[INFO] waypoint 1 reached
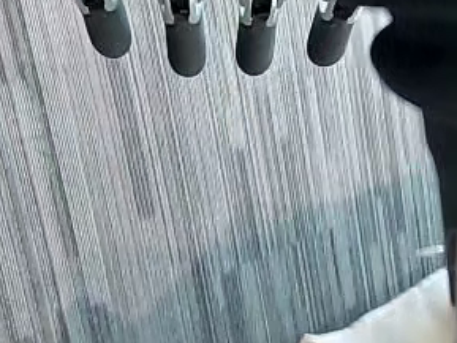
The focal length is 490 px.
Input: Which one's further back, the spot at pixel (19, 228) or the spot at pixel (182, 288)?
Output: The spot at pixel (182, 288).
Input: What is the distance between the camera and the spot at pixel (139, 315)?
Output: 29.4 in.
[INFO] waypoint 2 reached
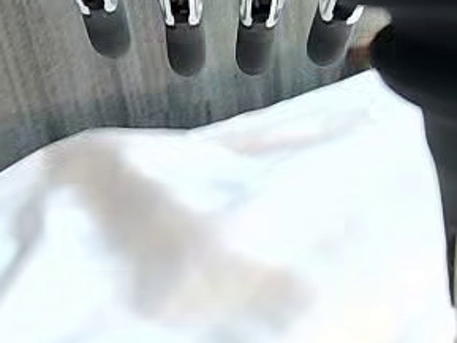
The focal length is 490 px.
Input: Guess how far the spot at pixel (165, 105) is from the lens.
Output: 32.0 in.
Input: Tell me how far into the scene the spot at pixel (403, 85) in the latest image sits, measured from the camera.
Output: 2.5 in.
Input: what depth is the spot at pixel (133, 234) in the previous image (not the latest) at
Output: 29.2 in.
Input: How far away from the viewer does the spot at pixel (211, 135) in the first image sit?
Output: 31.3 in.
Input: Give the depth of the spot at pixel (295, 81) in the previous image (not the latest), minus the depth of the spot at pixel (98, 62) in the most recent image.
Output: 5.1 in.
